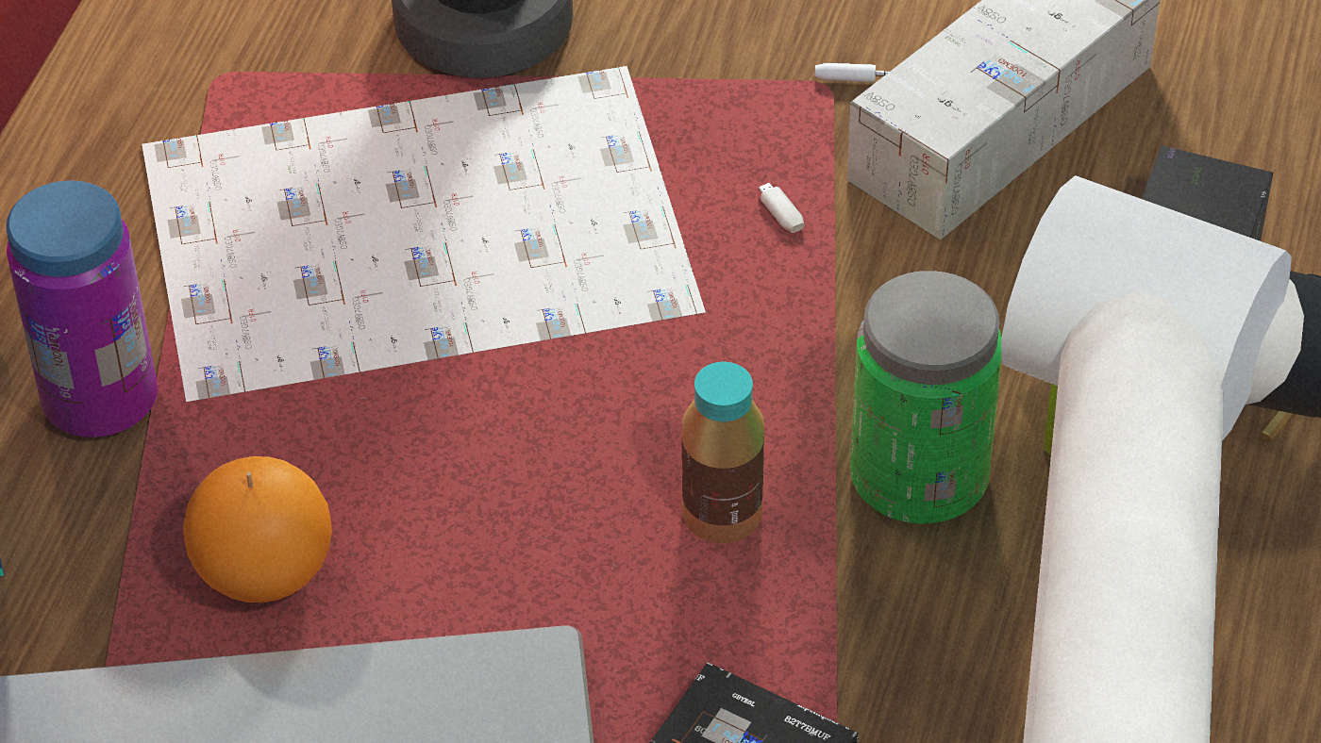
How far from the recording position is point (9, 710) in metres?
1.665

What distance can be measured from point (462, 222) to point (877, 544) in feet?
1.096

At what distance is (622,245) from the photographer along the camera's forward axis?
1.895 metres

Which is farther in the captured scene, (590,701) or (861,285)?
(861,285)

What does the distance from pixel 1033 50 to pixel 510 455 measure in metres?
0.400

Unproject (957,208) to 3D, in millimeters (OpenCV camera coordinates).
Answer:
(172, -94, 1893)

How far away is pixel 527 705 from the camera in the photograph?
166.4 cm

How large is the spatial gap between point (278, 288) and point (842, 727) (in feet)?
1.483

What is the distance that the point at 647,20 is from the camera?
2.027m

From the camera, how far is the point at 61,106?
1.980 m

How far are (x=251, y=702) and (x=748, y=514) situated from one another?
28.1 cm

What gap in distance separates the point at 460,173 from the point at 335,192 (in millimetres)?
75

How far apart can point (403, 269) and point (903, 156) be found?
29.5cm

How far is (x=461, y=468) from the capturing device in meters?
1.785

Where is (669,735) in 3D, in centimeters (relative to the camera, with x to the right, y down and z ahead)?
(0.4, 18.2, 163.3)

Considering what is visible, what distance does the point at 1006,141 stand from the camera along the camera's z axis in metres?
1.896

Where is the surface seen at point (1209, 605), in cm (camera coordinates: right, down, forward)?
(21.5, 9.2, 128.0)

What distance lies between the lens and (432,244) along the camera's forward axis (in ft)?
6.223

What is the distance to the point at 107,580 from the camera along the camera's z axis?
1738 millimetres

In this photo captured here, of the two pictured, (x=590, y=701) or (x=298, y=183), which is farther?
(x=298, y=183)

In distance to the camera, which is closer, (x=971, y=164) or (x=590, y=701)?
(x=590, y=701)
